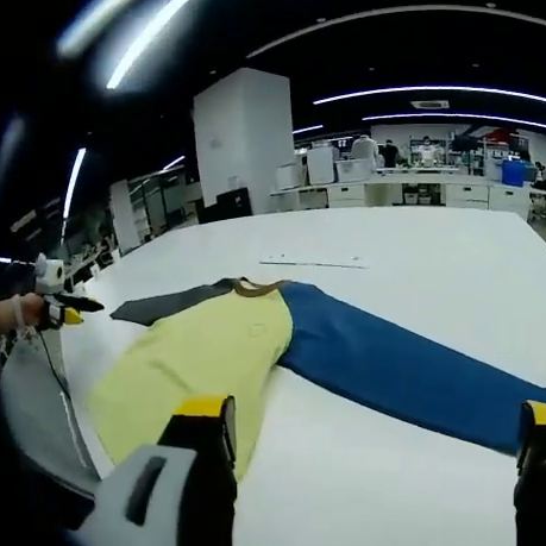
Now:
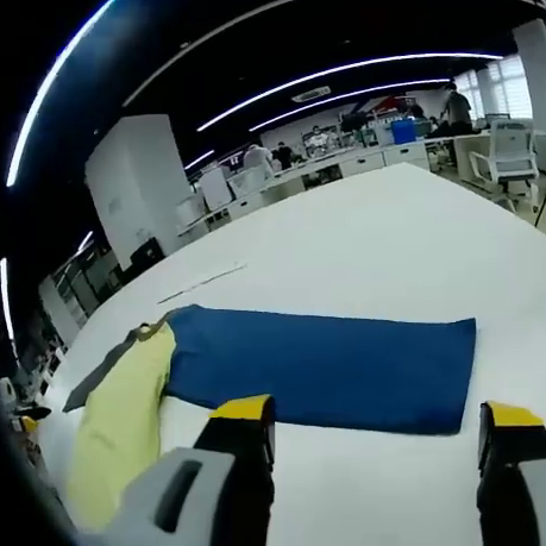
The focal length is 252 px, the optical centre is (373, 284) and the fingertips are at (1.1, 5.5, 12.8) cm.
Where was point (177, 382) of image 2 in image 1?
[296, 358]
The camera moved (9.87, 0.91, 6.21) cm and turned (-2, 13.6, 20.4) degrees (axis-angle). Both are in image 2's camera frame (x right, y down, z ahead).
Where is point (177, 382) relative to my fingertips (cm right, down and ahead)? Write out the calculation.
Match in image 1: (296, 358)
Lens distortion: too large to triangulate
Estimated depth: about 20.2 cm
Right of the camera: about -22.0 cm
Down from the camera: about 11.0 cm
From the fingertips = (right, down, depth) - fingertips = (-22.0, 11.0, 20.2) - (1.1, 5.5, 12.8) = (-23.1, 5.5, 7.4) cm
Between the fingers? no
